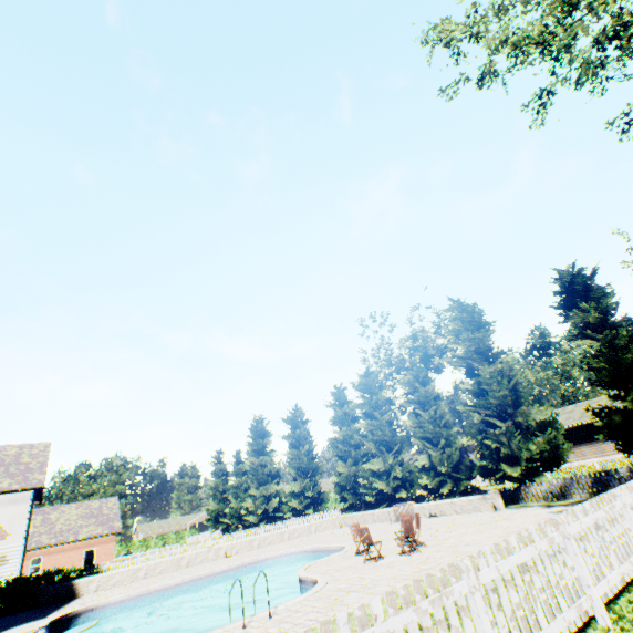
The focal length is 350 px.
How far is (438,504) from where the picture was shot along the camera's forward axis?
74.3 ft

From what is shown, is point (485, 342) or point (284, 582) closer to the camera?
point (284, 582)

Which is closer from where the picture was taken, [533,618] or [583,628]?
[533,618]

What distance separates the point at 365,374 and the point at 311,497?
1378 centimetres

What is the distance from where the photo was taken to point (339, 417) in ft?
113

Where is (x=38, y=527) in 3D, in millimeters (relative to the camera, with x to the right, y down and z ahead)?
(-32820, 24928, 42353)

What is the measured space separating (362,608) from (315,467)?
119ft

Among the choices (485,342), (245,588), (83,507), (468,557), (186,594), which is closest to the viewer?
(468,557)

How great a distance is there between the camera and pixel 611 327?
19633mm

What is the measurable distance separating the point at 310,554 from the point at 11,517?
22247mm

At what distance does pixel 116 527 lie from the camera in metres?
44.8

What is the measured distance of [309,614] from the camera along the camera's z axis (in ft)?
27.6

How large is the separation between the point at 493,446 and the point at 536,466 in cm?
300

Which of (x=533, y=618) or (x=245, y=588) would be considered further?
(x=245, y=588)

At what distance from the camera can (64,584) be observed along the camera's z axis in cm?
1975

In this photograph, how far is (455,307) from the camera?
2656 centimetres

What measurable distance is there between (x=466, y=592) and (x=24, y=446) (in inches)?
1562

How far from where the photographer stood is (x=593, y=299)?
20673mm

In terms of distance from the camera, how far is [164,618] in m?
17.6

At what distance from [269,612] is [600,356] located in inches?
806

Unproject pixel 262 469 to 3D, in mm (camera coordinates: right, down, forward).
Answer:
(-6559, 18894, 44014)

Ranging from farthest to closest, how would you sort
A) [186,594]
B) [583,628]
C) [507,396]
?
[507,396]
[186,594]
[583,628]

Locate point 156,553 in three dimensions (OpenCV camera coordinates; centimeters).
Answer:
(-1121, 1671, 2527)
